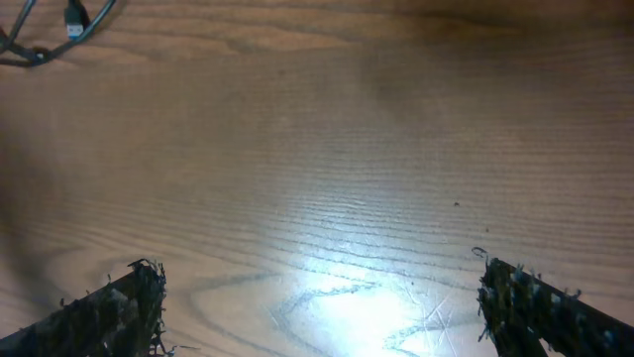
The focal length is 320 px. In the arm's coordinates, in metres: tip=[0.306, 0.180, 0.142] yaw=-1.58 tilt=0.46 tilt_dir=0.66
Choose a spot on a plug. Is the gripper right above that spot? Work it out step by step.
Plug: pixel (75, 14)
Where the gripper would land: (375, 209)
Offset right in the picture ≈ -0.274 m
Offset up in the picture ≈ 0.167 m
Picture right, in the arm's axes = (cos(yaw), sin(yaw)) = (cos(-1.58), sin(-1.58)) = (-0.009, -1.000)
Picture up, in the arm's axes = (-sin(yaw), cos(yaw)) = (1.000, -0.009)
Move = offset right × picture right + offset up × picture up = -0.274 × (-0.009, -1.000) + 0.167 × (1.000, -0.009) = (0.169, 0.272) m
Target = tip + move = (0.306, 0.180) + (0.169, 0.272) = (0.475, 0.452) m
Length of the move = √(0.169² + 0.272²) = 0.320 m
Lined up (within 0.02 m)? 0.320 ≥ 0.02, so no
